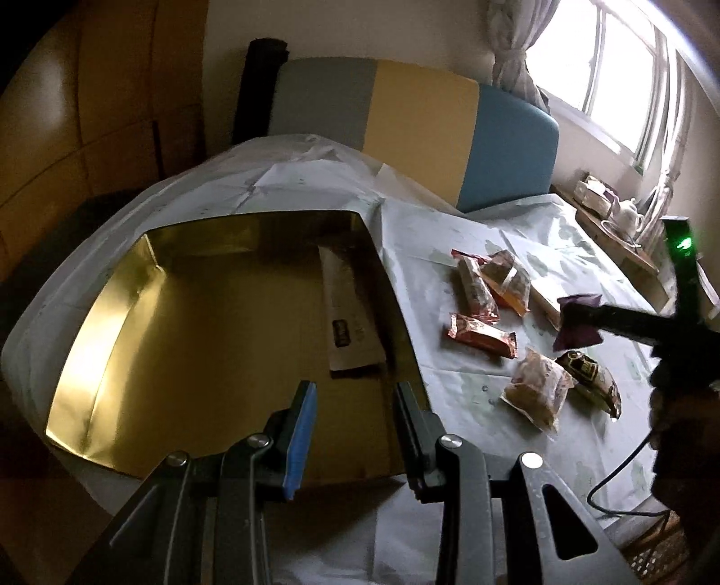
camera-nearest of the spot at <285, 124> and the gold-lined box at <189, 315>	gold-lined box at <189, 315>
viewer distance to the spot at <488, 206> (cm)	90
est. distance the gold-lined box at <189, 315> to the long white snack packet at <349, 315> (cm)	16
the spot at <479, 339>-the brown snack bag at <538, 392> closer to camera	brown snack bag at <538, 392>
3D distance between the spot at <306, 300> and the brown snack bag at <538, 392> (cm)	24
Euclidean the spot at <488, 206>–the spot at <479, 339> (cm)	87
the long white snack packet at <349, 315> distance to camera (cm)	24
